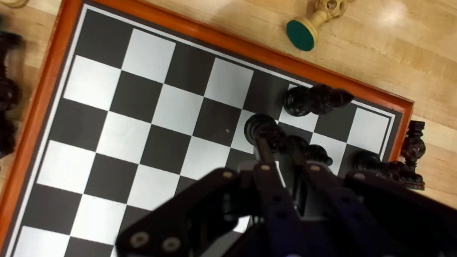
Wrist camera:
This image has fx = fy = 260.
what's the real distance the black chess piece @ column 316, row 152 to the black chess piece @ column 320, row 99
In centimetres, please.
4.7
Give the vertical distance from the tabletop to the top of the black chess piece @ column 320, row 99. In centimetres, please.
10.2
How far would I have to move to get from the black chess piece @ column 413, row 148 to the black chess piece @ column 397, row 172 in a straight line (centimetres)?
8.5
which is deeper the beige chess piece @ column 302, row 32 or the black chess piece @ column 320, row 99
beige chess piece
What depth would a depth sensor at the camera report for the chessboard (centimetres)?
24.6
